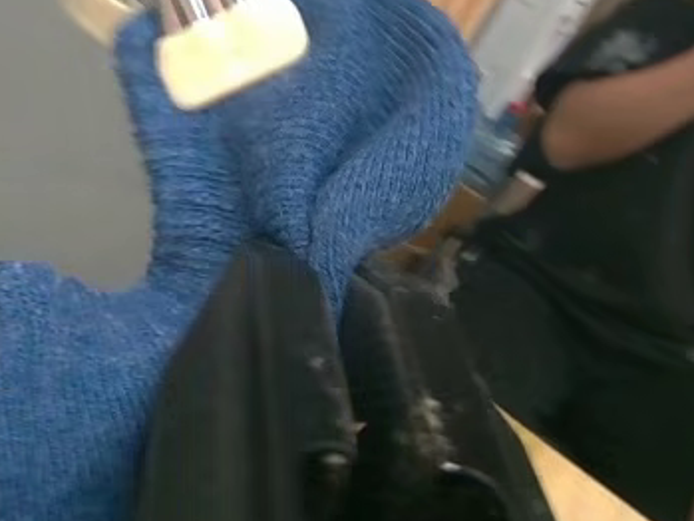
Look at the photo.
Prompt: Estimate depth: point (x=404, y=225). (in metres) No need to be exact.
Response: 0.10 m.

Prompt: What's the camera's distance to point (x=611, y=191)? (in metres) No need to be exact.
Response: 0.98 m.

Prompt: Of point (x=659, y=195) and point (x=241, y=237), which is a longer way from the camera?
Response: Point (x=659, y=195).

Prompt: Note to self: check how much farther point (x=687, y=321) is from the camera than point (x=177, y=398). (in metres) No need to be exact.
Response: 0.91 m.

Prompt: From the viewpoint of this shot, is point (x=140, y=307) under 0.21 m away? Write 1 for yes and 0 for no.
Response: 1

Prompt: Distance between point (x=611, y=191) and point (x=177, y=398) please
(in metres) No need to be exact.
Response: 0.97 m.

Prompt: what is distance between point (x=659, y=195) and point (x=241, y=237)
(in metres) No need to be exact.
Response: 0.94 m.

